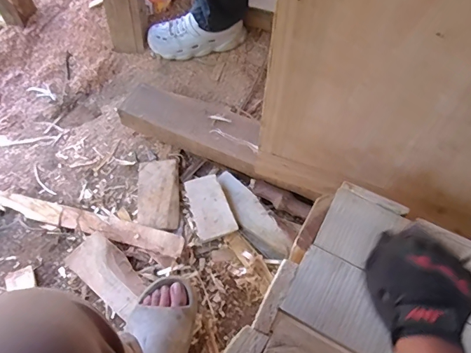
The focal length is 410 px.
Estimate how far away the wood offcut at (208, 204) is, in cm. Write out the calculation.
Edge pixels: (198, 177), (220, 237)
Actual span ≈ 14.3 cm
Span in the image = √((220 - 198)² + (237 - 177)²) = 64 px
Depth = focal length · actual span / span in the image = 410 · 14.3 / 64 = 91.6 cm
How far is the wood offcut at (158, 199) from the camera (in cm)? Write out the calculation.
Edge pixels: (160, 160), (157, 229)
Actual span ≈ 15.9 cm
Span in the image = √((160 - 157)² + (229 - 160)²) = 69 px
Depth = focal length · actual span / span in the image = 410 · 15.9 / 69 = 94.5 cm
